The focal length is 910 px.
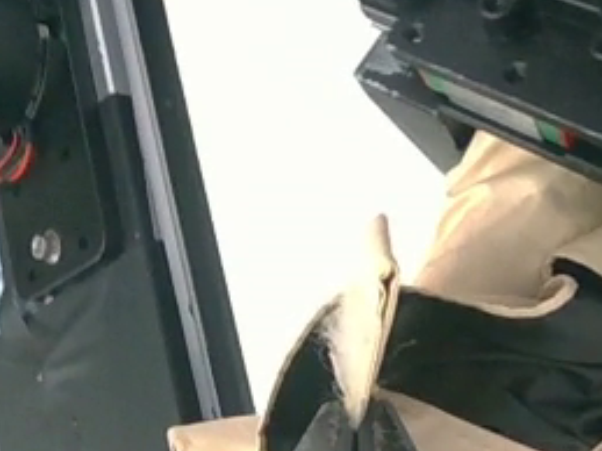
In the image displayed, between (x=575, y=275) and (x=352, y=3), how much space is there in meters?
0.165

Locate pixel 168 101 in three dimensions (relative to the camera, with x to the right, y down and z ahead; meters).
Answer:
(-0.051, -0.048, 0.366)

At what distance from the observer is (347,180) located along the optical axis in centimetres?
29.8

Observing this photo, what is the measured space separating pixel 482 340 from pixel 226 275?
187 mm

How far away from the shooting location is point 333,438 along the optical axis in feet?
0.406

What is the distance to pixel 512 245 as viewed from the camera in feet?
0.541

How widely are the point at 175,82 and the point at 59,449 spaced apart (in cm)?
16.4

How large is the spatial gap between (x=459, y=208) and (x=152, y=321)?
0.211 metres

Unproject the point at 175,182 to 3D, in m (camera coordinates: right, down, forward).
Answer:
(-0.048, -0.016, 0.360)

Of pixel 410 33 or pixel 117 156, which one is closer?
pixel 410 33

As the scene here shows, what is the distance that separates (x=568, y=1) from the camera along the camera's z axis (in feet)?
0.452

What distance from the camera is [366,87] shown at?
176 millimetres

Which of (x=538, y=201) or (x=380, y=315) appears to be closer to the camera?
(x=380, y=315)

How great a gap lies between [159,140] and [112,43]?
0.174 feet

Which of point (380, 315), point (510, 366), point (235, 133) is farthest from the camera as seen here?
point (235, 133)

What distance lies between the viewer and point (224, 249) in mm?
337

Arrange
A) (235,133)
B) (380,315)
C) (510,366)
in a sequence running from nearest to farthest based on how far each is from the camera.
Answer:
1. (380,315)
2. (510,366)
3. (235,133)

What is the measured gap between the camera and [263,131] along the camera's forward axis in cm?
32.7

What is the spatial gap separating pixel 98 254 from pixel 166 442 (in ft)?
0.263

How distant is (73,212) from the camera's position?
0.382 m

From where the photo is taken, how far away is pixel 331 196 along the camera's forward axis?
0.302m

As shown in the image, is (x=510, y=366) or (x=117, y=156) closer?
(x=510, y=366)

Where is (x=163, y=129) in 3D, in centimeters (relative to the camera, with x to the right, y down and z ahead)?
(-5.3, -3.7, 36.7)
